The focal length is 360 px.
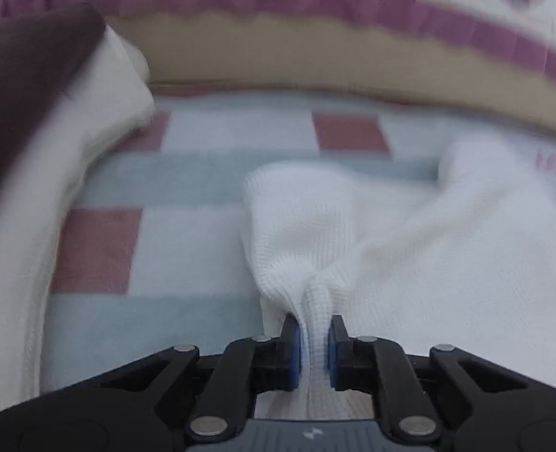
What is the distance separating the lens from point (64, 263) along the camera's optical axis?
0.20 meters

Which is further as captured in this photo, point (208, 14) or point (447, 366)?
point (208, 14)

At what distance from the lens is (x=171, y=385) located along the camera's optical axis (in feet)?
0.24

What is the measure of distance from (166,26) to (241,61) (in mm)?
91

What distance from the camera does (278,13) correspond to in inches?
12.08

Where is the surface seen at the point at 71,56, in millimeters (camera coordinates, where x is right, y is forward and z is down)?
(-149, 201, -121)

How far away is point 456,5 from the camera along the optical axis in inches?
11.60

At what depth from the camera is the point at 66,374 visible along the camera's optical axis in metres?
0.16

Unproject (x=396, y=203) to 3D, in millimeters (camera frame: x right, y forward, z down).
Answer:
(72, 210, -14)

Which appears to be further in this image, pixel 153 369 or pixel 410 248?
pixel 410 248

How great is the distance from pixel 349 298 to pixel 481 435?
10.7cm

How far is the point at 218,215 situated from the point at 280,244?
8.1cm

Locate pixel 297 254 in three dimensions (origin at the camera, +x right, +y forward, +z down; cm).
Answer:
(0.9, 17.2, 1.4)

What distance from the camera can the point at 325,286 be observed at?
154 mm

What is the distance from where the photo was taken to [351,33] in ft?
1.08

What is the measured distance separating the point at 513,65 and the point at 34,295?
0.52 meters

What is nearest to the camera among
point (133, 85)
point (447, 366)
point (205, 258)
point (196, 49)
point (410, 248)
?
point (447, 366)

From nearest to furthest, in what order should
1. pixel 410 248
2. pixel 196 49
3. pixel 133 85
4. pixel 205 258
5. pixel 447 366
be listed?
pixel 447 366 → pixel 410 248 → pixel 205 258 → pixel 133 85 → pixel 196 49

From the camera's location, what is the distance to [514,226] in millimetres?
188

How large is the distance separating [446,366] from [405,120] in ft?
1.07

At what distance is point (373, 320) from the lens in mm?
150

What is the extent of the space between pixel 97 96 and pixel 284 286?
21.2 centimetres

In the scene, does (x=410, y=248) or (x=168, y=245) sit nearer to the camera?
(x=410, y=248)
